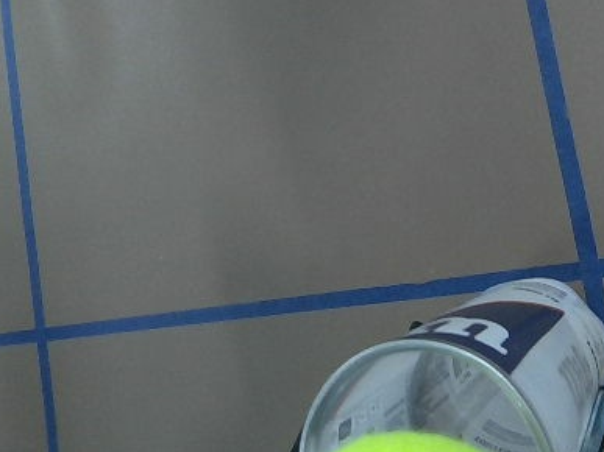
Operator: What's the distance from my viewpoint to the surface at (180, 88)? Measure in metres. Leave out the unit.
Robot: 0.499
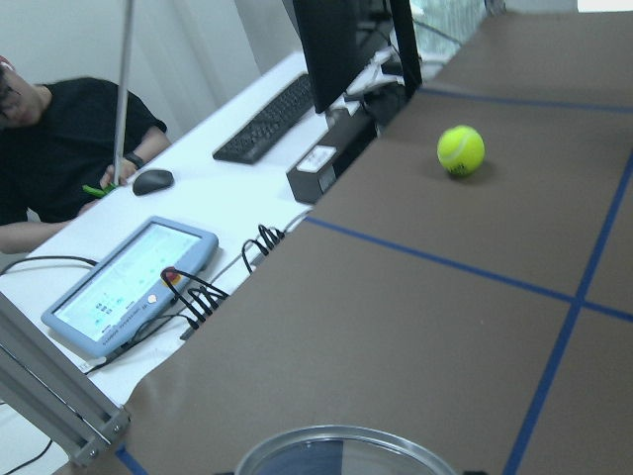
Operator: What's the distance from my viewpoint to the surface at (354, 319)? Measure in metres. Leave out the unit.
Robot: 0.624
